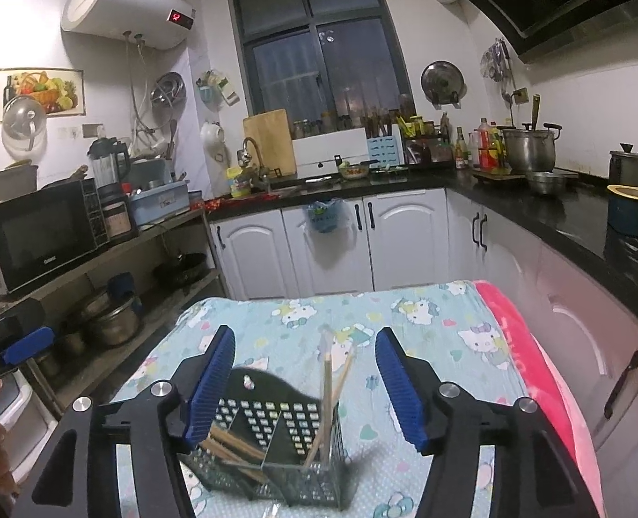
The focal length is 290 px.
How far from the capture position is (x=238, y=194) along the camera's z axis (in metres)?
1.91

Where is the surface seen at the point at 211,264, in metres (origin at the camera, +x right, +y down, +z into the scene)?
(-0.616, 0.029, 1.569)

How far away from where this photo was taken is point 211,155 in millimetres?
1743

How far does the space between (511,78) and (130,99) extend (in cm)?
221.3

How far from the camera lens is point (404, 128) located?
5.285 feet

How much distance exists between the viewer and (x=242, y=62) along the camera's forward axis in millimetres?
1701

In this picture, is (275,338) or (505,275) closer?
(275,338)

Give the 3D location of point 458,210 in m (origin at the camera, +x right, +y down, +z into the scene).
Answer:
(0.602, -0.207, 1.125)

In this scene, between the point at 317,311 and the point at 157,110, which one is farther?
the point at 157,110

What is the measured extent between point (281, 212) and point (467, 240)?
0.89m

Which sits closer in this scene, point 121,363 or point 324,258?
point 121,363

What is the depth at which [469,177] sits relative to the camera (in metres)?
1.16

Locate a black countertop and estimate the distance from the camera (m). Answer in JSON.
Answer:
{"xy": [542, 202], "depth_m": 0.571}

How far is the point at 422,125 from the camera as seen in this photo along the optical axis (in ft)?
5.12

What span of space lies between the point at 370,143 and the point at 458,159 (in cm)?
57.8

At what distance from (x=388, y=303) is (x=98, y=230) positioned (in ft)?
3.21

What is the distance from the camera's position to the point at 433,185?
1.26 metres

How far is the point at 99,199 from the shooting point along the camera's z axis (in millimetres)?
818
